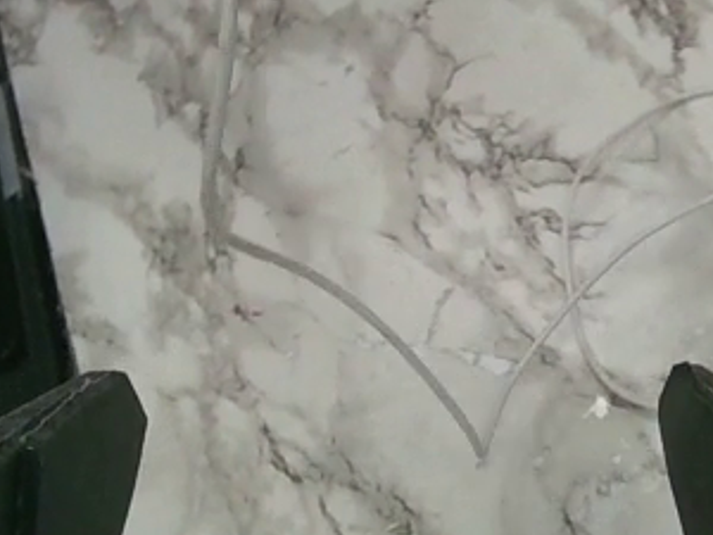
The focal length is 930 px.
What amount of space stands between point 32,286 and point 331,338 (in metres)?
0.158

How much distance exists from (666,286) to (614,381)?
4.2 cm

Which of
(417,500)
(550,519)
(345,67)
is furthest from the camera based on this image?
(345,67)

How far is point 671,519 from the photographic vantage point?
283mm

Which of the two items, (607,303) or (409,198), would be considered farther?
(409,198)

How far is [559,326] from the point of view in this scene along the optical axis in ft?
1.097

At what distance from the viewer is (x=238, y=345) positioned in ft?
1.261

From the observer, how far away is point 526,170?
0.381m

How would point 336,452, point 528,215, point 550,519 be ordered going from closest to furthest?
point 550,519 → point 336,452 → point 528,215

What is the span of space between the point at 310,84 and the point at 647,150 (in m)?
0.174

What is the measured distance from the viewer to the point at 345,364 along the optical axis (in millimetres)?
360

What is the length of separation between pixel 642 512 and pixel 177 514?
16.9 cm

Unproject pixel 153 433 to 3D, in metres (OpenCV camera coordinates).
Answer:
(-0.080, 0.066, 0.375)

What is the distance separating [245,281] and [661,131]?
183mm

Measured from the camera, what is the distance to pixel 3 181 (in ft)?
1.620

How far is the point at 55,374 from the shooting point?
0.406 metres

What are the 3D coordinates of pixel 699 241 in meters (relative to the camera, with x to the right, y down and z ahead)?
(0.126, -0.010, 0.333)

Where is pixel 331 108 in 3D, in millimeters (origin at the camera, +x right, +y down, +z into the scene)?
(-11, -75, 445)

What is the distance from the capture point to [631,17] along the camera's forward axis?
40.9 cm

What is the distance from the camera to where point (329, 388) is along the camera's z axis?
0.356 metres

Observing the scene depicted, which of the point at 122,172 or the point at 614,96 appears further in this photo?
the point at 122,172

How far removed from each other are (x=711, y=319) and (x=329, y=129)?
20.0cm

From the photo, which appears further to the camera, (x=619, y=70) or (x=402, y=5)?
(x=402, y=5)
